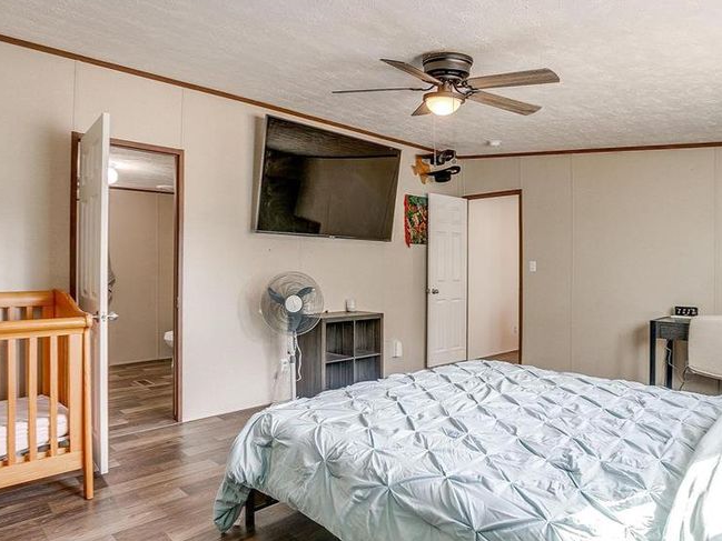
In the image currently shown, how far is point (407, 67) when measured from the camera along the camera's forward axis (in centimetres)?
263

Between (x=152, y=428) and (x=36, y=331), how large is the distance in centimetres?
151

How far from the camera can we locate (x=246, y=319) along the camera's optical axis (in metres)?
4.24

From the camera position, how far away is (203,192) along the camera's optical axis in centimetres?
394

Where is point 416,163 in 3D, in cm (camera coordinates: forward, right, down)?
(530, 57, -111)

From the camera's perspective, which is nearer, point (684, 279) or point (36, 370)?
point (36, 370)

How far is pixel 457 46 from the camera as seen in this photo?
302cm

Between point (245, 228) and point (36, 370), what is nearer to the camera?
point (36, 370)

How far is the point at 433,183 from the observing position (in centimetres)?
605

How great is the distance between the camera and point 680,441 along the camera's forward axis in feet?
6.66

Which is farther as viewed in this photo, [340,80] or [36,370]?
[340,80]

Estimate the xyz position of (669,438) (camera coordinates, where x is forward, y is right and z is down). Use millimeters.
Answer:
(2077, 1220, 667)

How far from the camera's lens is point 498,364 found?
3.37m

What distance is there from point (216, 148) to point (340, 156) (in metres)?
1.19

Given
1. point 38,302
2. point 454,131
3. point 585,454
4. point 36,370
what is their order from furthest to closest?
1. point 454,131
2. point 38,302
3. point 36,370
4. point 585,454

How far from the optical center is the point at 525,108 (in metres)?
3.16

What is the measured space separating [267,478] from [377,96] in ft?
9.65

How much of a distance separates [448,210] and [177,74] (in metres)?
3.49

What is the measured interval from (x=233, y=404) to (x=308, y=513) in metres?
2.37

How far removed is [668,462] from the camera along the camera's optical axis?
1.83 m

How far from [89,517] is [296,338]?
228 centimetres

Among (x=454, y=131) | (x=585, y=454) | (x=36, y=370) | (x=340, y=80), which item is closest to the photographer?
(x=585, y=454)

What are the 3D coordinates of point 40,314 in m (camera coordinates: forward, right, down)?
(3.05, -1.99, 0.28)
